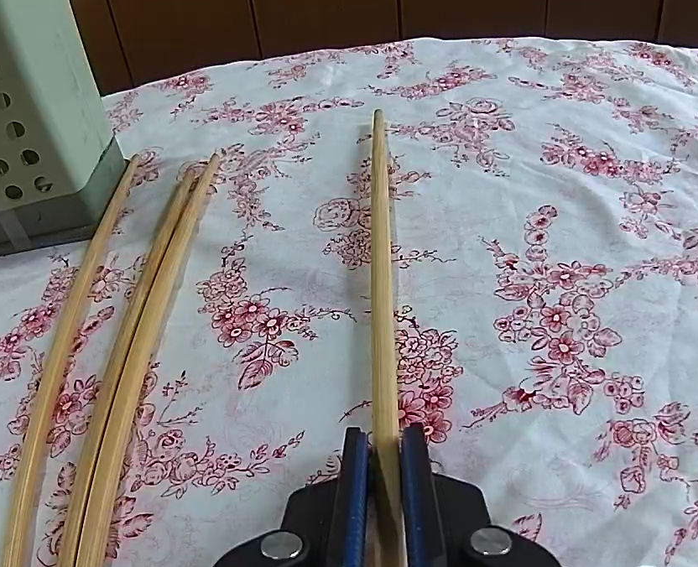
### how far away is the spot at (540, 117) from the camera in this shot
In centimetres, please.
24.5 cm

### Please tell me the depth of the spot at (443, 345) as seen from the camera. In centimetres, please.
15.1 cm

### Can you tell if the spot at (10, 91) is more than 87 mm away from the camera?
Yes

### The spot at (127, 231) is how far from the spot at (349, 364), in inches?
4.8 in

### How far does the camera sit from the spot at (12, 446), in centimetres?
14.1 cm

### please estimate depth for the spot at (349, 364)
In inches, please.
5.9 in

